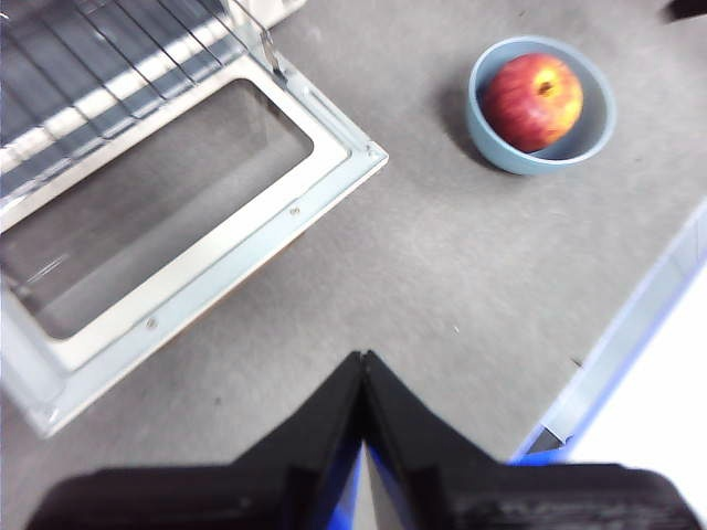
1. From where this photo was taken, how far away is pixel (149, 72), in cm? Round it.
37 cm
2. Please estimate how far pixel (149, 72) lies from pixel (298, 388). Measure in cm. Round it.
26 cm
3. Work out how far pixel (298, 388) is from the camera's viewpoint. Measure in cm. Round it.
36 cm
